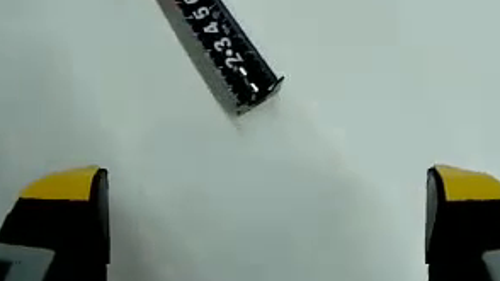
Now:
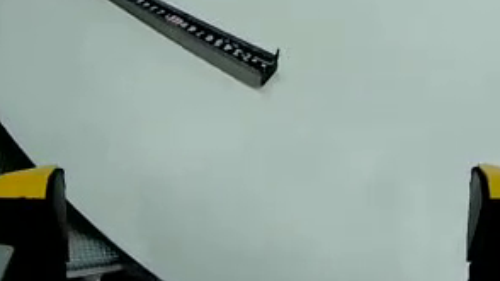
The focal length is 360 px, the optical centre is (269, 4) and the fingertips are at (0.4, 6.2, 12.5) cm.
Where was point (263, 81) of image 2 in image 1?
[244, 110]
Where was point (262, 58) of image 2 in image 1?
[255, 74]
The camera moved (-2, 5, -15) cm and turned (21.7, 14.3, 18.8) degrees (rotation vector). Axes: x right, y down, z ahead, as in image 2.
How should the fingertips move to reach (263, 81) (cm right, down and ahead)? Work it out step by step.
In image 1: (244, 110)
Lens distortion: small
With the camera's turn undone = (244, 110) rotated by (-21.7, -14.3, -18.8) degrees = (207, 314)
Parallax in y = 314 - 81 = 233 px
Pixels from centre = 314 - 4 = 310 px
Depth = (focal length × move down - pixels from centre × move ahead) / parallax = (360 × 5 - 310 × (-15)) / 233 = (1800 - (-4650)) / 233 = 6450 / 233 = 27.7 cm
Right of the camera = (x - centre x) × depth / focal length = (263 - 269) × 27.7 / 360 = -0.5 cm
Down from the camera = (y - centre y) × depth / focal length = (81 - 4) × 27.7 / 360 = 5.9 cm
From the fingertips = (right, down, depth) - fingertips = (-0.5, 5.9, 27.7) - (0.4, 6.2, 12.5) = (-0.9, -0.3, 15.2) cm
Between the fingers? no
